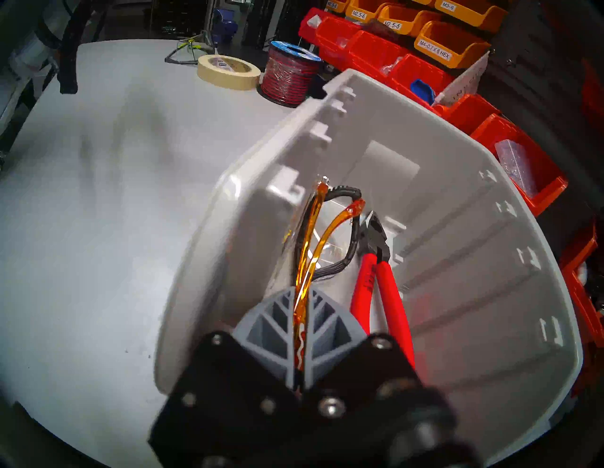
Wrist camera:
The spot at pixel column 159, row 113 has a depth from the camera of 26.7 cm.
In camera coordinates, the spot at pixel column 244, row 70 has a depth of 41.3 cm.
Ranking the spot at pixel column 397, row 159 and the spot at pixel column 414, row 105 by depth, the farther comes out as the spot at pixel column 397, row 159.
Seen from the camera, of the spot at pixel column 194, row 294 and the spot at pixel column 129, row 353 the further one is the spot at pixel column 129, row 353.
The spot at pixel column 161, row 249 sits 16.3 cm from the camera.
